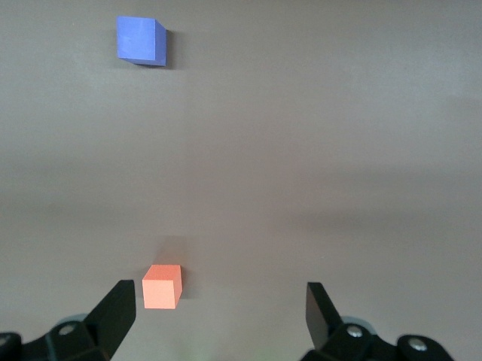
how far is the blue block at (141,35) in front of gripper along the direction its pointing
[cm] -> It's 31.5 cm.
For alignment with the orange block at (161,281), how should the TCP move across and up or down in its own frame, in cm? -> Move 14.0 cm to the left and 17.5 cm down.
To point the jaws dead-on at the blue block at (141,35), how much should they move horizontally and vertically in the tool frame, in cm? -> The in-plane displacement from the gripper axis to the blue block at (141,35) amounts to 14.3 cm to the left and 25.1 cm up.
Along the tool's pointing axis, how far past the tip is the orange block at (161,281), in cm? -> Around 37.2 cm to go.
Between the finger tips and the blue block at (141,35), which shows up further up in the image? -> The blue block at (141,35) is further up in the image.
